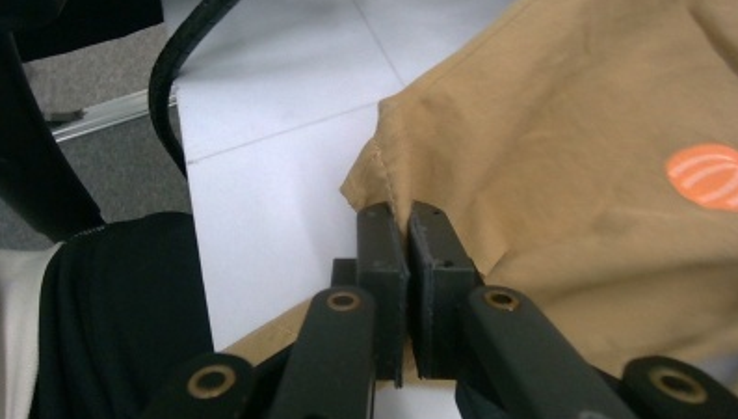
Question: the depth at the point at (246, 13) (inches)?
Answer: 9.0in

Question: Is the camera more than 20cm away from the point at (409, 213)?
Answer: nope

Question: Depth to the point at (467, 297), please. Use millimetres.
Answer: 73mm

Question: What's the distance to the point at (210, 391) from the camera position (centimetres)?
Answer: 5.4cm

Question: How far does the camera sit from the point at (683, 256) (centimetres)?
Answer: 12.6cm

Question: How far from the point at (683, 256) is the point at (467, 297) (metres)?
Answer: 0.095m

